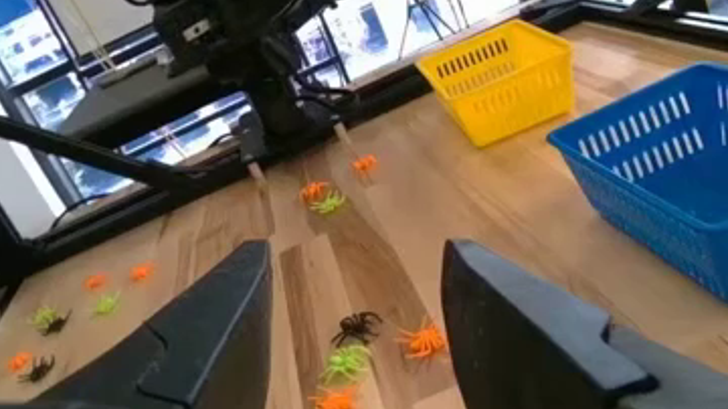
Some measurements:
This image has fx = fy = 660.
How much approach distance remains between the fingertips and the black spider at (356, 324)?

0.261 m

